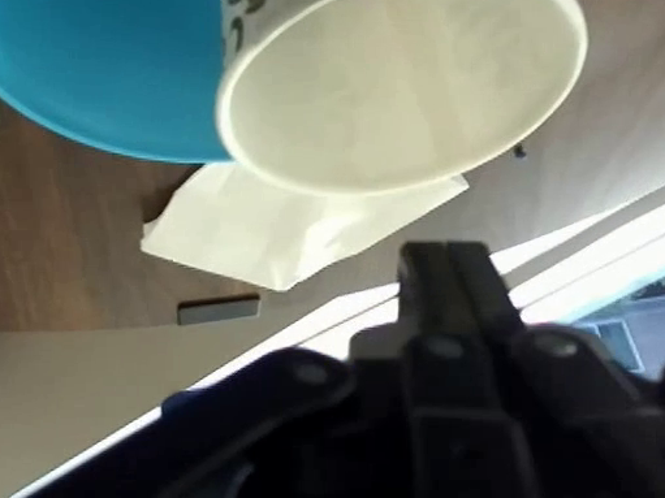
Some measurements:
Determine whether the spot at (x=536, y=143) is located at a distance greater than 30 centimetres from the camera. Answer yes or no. yes
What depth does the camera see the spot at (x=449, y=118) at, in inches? 10.6
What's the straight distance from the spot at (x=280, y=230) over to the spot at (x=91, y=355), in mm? 950
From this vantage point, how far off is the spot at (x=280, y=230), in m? 0.518
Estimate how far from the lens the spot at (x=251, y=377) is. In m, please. 0.119
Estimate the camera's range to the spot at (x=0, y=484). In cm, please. 147.4
